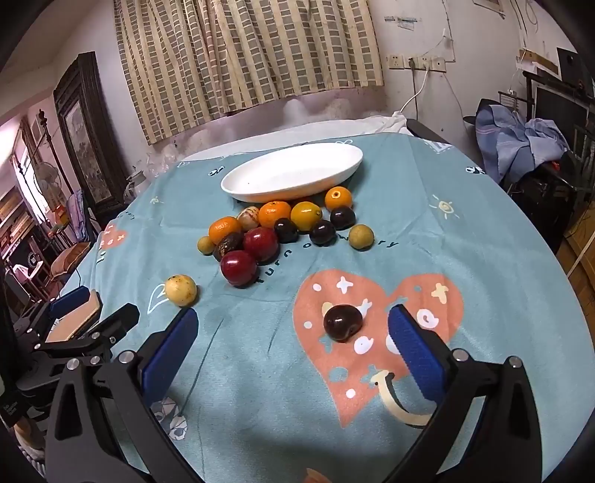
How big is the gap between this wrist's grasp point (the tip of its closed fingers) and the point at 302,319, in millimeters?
72

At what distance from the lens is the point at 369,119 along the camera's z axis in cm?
63.6

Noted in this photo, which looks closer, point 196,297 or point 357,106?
point 196,297

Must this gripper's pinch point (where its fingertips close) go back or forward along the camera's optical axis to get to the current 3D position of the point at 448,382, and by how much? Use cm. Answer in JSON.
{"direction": "back", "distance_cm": 7.7}

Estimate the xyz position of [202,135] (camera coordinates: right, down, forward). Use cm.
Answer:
(-57.6, -67.2, 123.5)

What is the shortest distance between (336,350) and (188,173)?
660 millimetres

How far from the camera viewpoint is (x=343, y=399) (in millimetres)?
130

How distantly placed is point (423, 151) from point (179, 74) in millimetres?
1347

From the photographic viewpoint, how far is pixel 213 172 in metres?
0.56

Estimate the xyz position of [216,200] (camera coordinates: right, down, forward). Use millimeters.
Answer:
(-156, -86, 433)

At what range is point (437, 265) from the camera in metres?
0.18

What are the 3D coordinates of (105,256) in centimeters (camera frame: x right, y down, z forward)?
(-40.7, 2.9, 36.6)

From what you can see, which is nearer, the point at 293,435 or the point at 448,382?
the point at 448,382

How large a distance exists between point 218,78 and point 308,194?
39.57 inches

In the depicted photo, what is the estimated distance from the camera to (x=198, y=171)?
61.7 centimetres

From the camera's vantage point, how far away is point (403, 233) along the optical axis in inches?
9.29

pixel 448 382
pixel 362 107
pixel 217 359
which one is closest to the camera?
pixel 448 382

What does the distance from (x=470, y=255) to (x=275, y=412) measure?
22.4 centimetres

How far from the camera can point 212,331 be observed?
200 millimetres

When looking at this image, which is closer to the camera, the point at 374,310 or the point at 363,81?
the point at 374,310

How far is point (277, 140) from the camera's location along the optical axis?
26.50 inches

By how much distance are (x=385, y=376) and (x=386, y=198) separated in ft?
0.75

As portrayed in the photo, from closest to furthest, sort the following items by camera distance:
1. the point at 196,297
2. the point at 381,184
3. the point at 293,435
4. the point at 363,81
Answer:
the point at 293,435, the point at 196,297, the point at 381,184, the point at 363,81

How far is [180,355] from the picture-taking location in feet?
0.27

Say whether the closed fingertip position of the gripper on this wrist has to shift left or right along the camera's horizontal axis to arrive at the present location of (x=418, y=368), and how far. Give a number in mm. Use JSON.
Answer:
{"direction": "right", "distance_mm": 47}

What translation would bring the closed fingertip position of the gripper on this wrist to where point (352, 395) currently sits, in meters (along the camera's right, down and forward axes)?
(0.039, 0.070, 0.000)

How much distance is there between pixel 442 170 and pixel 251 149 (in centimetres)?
55.0
